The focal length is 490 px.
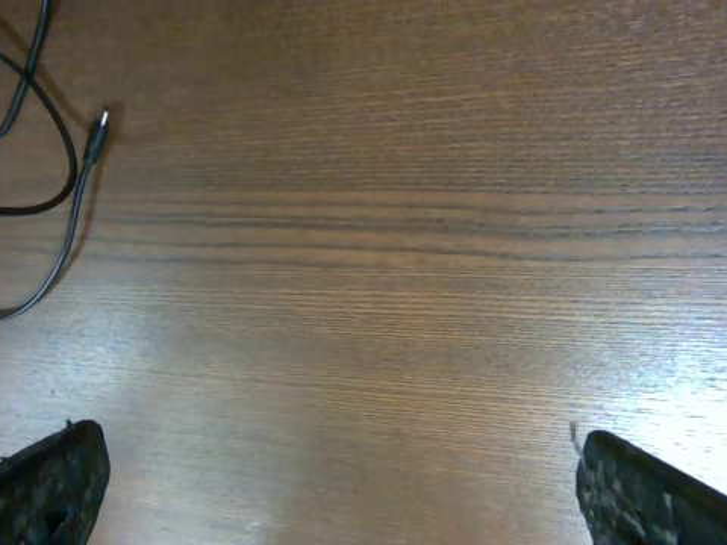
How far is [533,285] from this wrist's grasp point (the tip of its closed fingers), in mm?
147

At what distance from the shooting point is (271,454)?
28.5 centimetres

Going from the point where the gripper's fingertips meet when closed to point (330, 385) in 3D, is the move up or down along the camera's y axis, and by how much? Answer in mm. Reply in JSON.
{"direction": "down", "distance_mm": 25}

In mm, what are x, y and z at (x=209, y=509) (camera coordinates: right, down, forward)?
(-99, 153, 312)

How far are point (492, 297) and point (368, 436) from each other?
0.10 meters

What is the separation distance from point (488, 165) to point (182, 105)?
0.468 feet

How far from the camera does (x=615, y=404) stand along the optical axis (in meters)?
0.23

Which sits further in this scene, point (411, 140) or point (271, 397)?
point (271, 397)

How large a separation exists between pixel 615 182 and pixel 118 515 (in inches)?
14.49

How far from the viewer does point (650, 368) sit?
21.7 centimetres

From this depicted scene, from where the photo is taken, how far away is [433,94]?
0.658 ft

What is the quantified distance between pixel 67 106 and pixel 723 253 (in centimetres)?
30.4

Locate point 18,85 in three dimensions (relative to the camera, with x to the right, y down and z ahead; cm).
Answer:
(-17.5, -9.5, 24.1)

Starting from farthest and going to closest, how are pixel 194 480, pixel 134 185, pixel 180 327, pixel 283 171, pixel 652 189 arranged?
pixel 194 480, pixel 180 327, pixel 134 185, pixel 283 171, pixel 652 189

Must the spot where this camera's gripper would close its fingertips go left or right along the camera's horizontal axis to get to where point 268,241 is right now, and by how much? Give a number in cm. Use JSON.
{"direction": "left", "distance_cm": 4.3}

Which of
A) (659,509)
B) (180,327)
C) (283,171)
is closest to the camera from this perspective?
(659,509)

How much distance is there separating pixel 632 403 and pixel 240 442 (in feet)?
0.68

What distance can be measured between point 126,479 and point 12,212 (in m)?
0.18

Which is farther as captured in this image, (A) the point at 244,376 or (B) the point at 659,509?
(A) the point at 244,376

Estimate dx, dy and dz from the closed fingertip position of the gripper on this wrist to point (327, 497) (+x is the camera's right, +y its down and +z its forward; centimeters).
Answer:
(-1.7, 9.6, 19.0)

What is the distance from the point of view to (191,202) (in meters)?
0.24

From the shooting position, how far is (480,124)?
0.20 meters

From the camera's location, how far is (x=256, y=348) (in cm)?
26.2

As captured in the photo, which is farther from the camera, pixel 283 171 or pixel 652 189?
pixel 283 171

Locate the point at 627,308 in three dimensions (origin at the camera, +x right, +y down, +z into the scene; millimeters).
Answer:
(112, 15, 211)

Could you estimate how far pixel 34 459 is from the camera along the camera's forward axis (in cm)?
7.3

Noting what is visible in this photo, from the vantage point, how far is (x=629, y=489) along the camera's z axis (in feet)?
0.26
